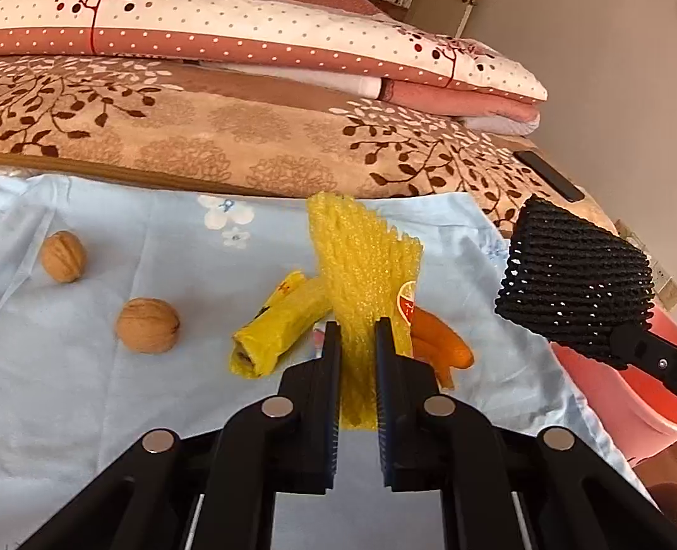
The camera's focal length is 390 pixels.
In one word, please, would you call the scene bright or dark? Bright
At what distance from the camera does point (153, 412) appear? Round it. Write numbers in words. Seven inches
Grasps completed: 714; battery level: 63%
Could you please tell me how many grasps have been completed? 714 grasps
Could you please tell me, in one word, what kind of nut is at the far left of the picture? Walnut
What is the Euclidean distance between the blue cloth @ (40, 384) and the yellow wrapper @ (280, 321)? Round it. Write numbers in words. Six inches
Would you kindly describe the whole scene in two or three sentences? A black two-fingered gripper is holding a piece of yellow foam netting above a light blue cloth, with a few small items lying around it. Behind the cloth is a brown blanket with a leaf pattern and some folded bedding. A pink bucket or basin stands at the right, with a piece of black mesh in front of it.
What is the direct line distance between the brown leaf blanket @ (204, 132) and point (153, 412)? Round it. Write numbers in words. Thirteen inches
